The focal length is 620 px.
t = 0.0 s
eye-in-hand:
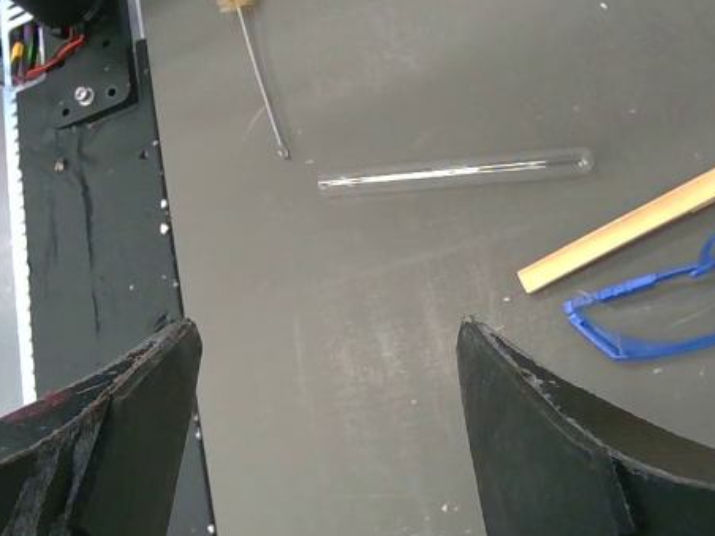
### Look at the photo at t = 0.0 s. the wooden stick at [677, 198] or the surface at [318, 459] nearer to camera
the wooden stick at [677, 198]

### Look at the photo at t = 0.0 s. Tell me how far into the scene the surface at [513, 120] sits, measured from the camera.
341 mm

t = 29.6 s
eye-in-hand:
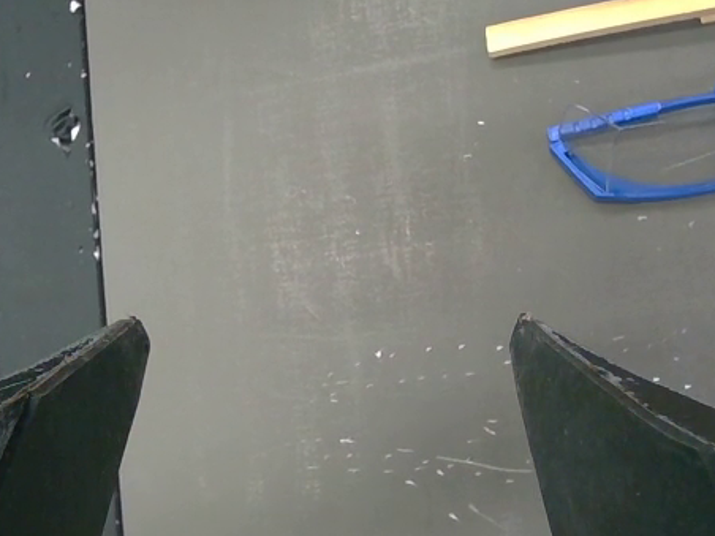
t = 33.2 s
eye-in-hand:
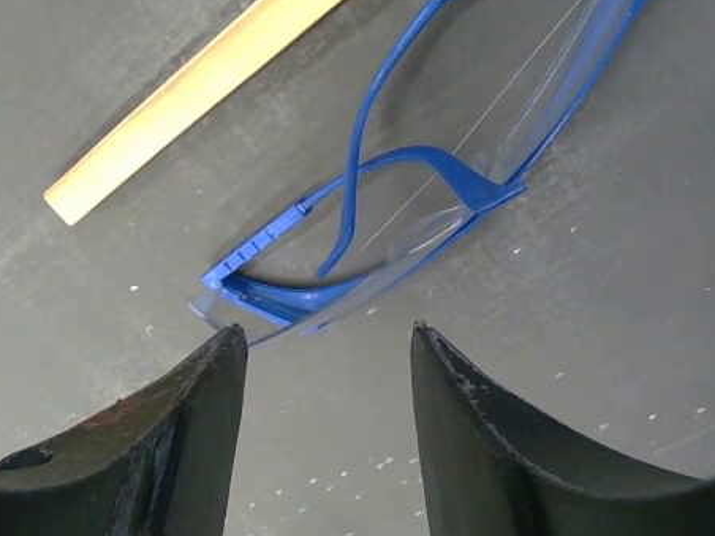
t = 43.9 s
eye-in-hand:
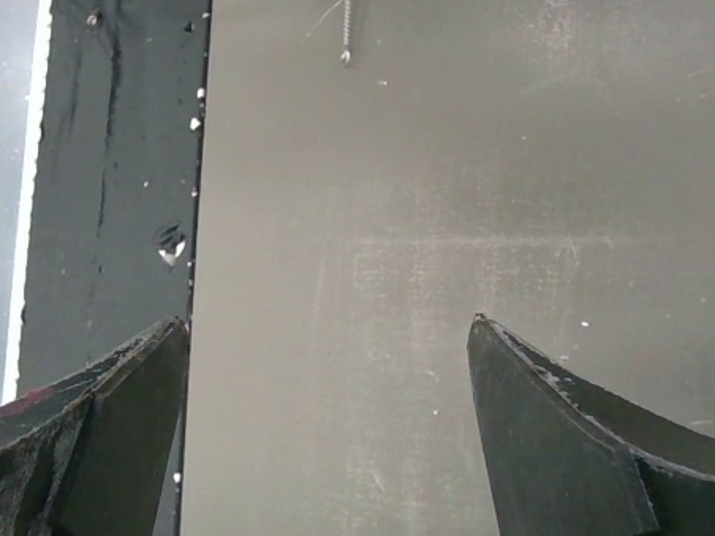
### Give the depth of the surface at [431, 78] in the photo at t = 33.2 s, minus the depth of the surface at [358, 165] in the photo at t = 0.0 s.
-205 mm

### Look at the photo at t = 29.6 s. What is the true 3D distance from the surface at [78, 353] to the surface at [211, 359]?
177 mm

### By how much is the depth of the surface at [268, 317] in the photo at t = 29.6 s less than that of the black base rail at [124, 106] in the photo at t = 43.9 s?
60 mm

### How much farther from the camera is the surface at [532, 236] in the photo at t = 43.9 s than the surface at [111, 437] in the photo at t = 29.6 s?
136 mm

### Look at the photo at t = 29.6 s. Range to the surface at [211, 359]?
292 mm

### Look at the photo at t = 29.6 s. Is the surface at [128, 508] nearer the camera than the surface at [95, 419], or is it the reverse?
the surface at [95, 419]

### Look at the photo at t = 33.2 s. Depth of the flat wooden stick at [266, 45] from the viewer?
146 mm

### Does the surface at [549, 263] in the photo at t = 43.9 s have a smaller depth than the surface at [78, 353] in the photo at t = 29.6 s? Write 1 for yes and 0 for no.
0

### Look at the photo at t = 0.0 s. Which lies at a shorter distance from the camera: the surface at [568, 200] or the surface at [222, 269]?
the surface at [568, 200]

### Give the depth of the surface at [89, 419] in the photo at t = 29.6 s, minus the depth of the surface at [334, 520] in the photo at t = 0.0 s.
-220 mm

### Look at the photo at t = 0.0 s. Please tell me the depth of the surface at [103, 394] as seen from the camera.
96 mm

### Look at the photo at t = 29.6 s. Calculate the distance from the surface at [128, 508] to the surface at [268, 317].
115 mm

